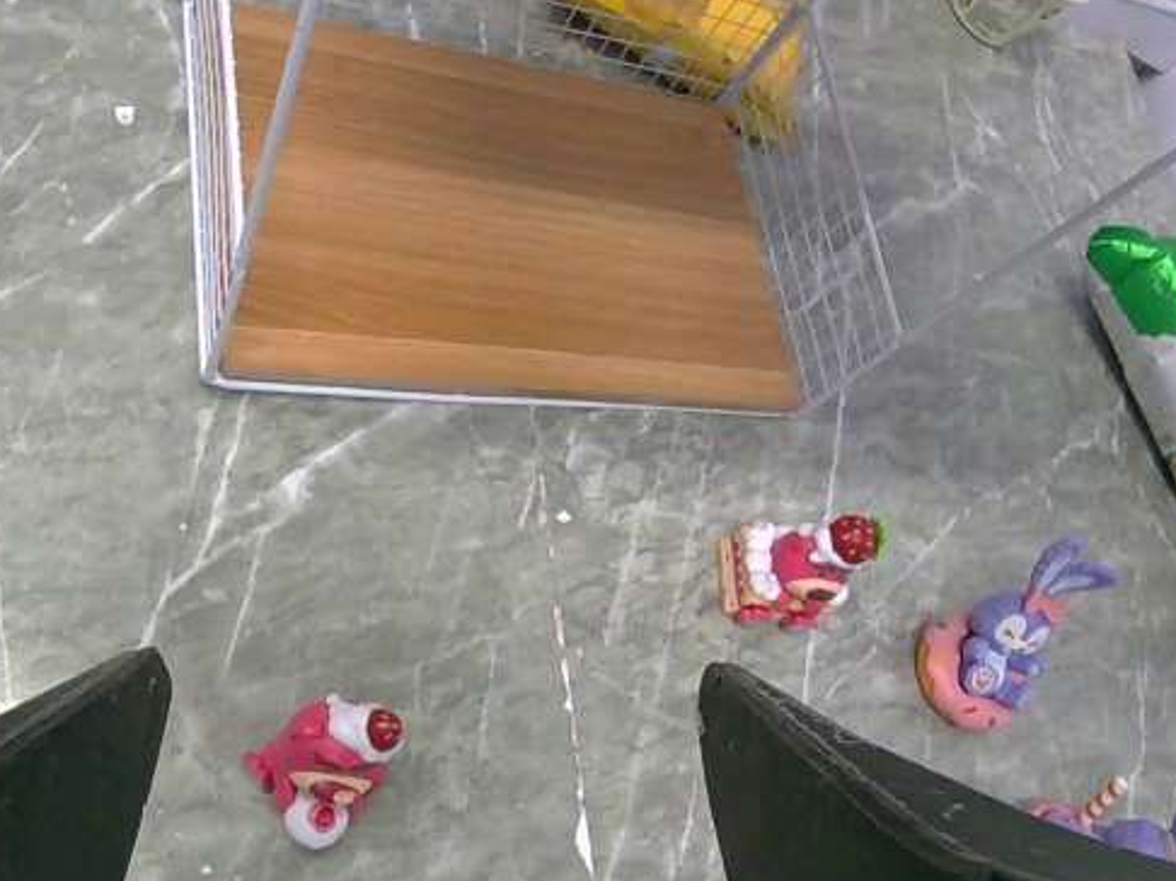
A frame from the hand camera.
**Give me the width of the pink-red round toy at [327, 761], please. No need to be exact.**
3 cm.

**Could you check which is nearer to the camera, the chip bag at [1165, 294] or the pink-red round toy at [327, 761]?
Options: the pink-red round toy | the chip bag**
the pink-red round toy

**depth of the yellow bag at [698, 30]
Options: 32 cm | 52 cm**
52 cm

